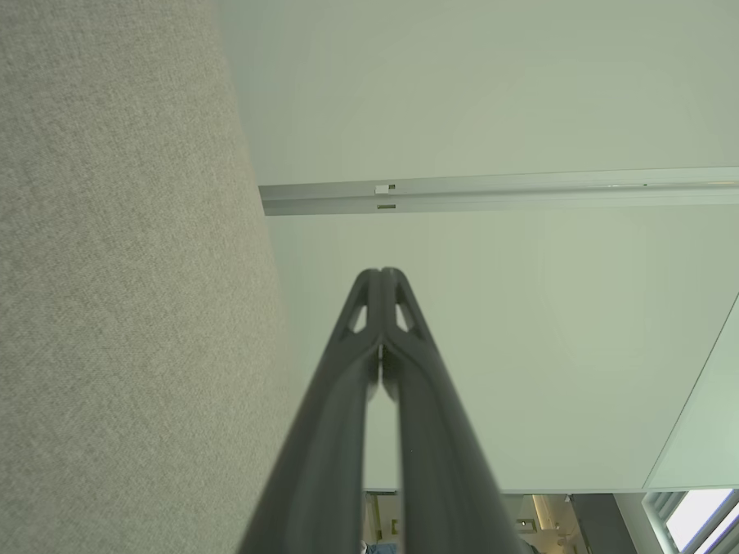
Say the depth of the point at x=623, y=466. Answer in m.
1.098
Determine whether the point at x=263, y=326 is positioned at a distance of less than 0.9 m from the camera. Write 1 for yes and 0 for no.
1
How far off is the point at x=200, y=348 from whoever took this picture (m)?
0.279
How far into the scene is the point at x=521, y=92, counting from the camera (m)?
0.605
